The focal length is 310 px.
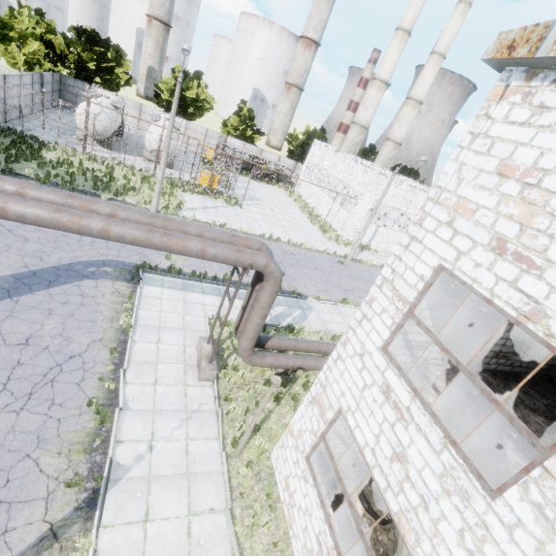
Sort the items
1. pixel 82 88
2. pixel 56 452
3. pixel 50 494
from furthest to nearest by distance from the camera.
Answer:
pixel 82 88
pixel 56 452
pixel 50 494

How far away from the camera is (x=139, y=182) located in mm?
26483

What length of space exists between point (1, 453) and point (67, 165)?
22533 mm

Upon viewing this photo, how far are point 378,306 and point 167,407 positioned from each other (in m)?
7.50

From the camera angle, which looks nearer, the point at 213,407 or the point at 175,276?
the point at 213,407

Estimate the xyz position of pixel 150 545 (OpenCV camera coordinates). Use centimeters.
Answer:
(-287, 606, 696)

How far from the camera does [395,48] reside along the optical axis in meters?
43.3

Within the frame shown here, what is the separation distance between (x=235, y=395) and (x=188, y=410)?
183 centimetres

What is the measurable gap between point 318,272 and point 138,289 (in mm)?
14002

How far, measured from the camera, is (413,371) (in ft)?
27.2

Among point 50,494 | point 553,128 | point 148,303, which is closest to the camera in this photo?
point 553,128

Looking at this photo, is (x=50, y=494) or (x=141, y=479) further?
(x=141, y=479)

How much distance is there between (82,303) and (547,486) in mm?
14162

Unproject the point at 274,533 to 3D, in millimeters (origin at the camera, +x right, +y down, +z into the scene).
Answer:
(-101, 6676, 8060)

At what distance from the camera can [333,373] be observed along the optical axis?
25.4 ft

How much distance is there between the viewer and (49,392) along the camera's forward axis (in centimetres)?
898

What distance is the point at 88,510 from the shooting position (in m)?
7.07

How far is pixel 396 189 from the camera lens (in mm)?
33140

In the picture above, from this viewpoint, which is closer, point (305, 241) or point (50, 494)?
point (50, 494)

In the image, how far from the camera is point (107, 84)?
3933 cm

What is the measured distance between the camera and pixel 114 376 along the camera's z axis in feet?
33.5

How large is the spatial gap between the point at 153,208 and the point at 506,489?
22.9 m

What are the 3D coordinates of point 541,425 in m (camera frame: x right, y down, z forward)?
(7.09, 3.97, 8.34)
